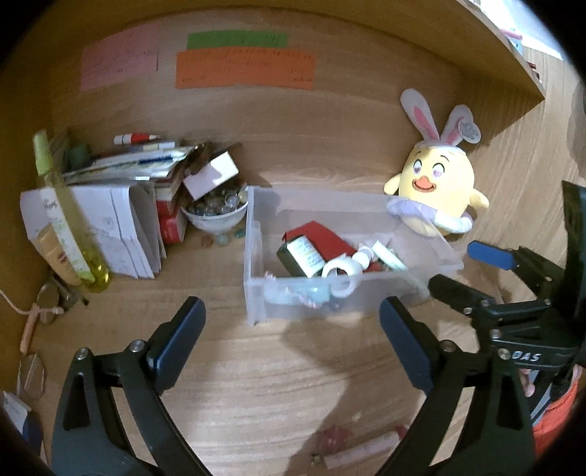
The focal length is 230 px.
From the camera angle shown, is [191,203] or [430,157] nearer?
[191,203]

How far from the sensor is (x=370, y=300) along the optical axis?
0.231 meters

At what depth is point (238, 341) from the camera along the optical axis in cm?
21.0

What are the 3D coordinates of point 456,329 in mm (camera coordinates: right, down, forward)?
(225, 127, 229)

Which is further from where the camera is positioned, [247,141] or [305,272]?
[247,141]

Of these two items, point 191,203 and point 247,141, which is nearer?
point 191,203

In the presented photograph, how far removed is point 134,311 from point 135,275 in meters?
0.053

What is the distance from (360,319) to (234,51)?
1.299 ft

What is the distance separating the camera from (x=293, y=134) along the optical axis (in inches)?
13.42

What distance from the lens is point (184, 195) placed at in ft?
0.945

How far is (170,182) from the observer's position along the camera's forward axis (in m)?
0.244

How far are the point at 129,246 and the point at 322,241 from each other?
0.242 m

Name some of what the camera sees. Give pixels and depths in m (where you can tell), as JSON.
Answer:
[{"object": "yellow plush chick", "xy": [433, 197], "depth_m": 0.316}, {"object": "yellow spray bottle", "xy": [69, 219]}, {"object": "clear plastic bin", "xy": [256, 256]}, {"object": "dark green bottle", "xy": [301, 254], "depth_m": 0.243}, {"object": "white ring", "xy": [338, 273]}, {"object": "red packet", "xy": [322, 238], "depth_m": 0.298}]

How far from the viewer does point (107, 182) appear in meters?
0.173

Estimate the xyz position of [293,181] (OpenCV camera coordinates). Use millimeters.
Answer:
(2, -99, 396)

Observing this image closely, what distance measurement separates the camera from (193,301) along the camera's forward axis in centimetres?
9.9

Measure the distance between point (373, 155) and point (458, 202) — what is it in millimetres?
185

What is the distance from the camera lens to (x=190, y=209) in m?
0.287
